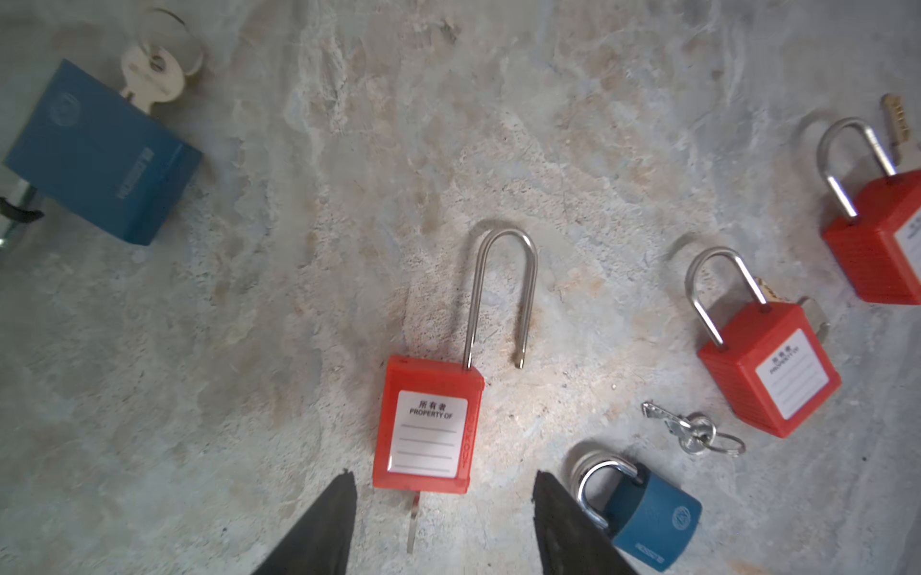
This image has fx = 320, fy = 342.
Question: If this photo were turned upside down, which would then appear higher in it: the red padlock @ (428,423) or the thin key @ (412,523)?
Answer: The thin key

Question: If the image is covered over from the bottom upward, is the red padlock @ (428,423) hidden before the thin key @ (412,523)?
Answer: No

